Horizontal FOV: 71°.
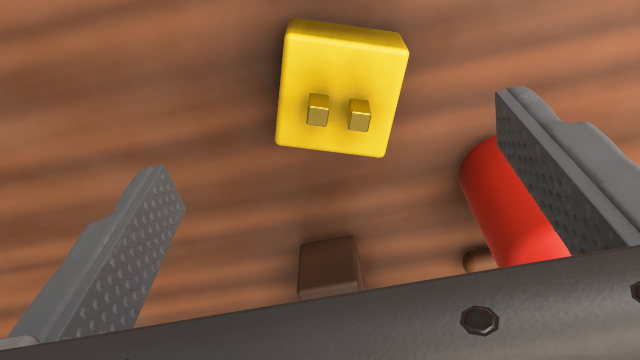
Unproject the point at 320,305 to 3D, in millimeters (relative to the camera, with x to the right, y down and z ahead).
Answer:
(0, 18, 66)

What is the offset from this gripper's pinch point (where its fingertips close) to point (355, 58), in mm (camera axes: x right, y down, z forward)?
(14, -49, 60)

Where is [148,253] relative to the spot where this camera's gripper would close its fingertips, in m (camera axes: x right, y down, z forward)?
(-0.054, 0.031, -0.019)

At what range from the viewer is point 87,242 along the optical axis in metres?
0.121

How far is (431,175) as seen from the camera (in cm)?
28.8

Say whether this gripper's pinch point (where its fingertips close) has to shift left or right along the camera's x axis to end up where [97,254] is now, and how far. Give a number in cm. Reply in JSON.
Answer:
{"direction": "left", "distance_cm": 6.0}

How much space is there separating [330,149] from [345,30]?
61mm

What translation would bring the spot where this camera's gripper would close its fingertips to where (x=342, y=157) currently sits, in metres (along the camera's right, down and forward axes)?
(0.012, -0.005, 0.129)

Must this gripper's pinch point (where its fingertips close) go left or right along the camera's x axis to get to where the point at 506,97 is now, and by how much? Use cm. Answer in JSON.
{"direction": "right", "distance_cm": 5.3}

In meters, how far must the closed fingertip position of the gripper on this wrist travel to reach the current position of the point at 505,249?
0.111

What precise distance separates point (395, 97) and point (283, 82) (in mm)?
56

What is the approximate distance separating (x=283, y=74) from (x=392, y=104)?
56 millimetres

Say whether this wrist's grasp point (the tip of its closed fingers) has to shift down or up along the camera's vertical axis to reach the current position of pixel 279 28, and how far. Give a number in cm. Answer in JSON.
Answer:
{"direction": "up", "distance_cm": 7.2}

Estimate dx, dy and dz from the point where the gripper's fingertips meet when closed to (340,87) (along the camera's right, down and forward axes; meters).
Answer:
(0.007, -0.037, 0.068)

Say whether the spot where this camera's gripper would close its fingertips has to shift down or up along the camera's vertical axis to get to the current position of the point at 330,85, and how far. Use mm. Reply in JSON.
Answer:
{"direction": "up", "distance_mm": 38}

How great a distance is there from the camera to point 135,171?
0.947 ft

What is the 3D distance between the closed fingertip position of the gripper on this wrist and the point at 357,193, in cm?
14.7

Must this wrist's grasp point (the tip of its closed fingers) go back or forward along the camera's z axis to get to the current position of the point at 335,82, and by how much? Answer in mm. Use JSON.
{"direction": "forward", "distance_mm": 67}

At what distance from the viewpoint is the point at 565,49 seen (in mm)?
244

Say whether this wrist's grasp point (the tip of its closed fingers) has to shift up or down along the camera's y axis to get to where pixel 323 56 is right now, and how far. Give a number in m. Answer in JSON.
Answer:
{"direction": "up", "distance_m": 0.050}
